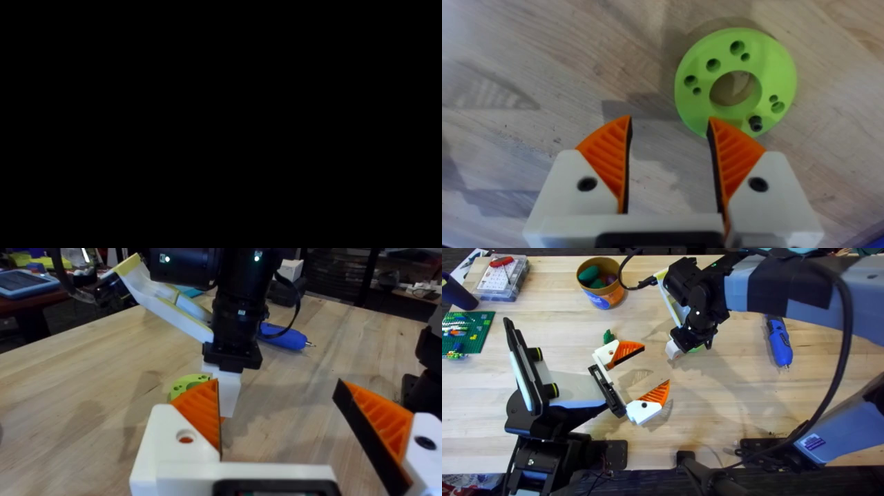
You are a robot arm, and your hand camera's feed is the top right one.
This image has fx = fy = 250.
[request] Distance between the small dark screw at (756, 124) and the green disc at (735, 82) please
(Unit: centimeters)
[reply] 3.7 centimeters
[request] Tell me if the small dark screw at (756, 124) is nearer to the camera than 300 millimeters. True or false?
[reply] true
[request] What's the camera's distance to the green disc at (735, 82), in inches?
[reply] 7.9 inches
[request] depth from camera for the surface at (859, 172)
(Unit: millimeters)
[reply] 244 millimeters
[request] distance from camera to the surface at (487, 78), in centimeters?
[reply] 20.5 centimeters
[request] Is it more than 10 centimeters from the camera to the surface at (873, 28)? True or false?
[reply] true
